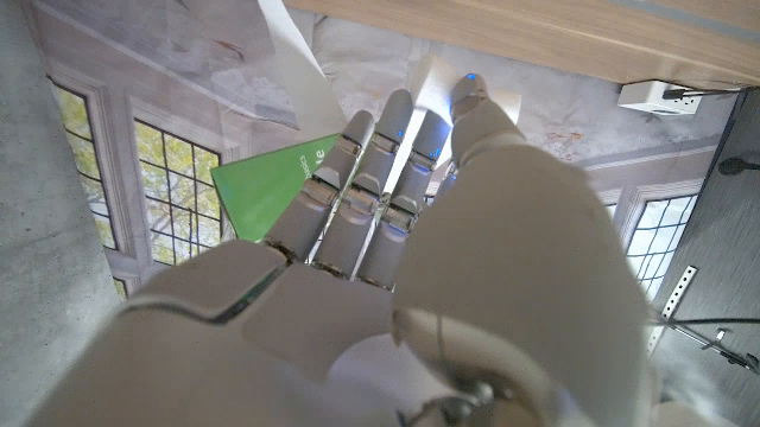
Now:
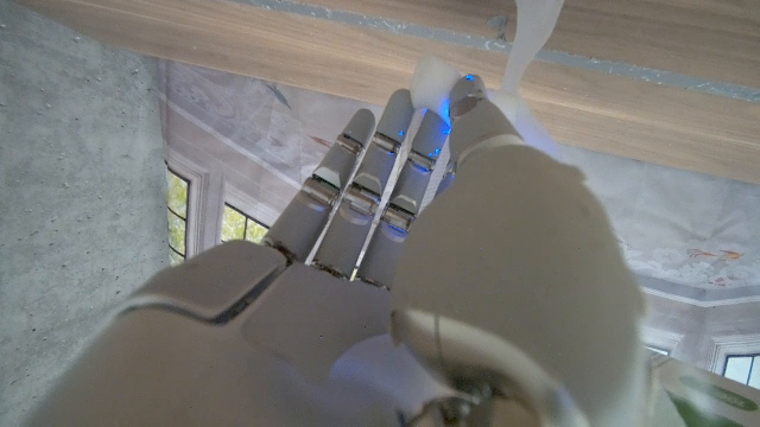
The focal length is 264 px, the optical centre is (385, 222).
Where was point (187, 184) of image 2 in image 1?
[83, 100]
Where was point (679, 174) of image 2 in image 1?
[540, 71]
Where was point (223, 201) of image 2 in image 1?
[132, 116]
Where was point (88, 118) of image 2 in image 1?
out of view
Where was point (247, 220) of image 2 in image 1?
[163, 135]
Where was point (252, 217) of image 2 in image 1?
[168, 132]
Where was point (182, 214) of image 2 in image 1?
[86, 135]
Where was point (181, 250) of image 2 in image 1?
[94, 175]
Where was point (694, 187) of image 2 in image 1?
[550, 82]
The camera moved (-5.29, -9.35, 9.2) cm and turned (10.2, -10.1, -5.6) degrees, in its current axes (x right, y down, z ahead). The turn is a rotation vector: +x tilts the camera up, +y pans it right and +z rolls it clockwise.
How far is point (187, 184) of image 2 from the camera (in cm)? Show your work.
In image 1: (83, 100)
Lens distortion: small, but non-square pixels can throw off triangulation
Depth ≈ 54.3 cm
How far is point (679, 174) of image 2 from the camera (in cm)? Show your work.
In image 1: (540, 71)
Lens distortion: small, but non-square pixels can throw off triangulation
Depth ≈ 48.6 cm
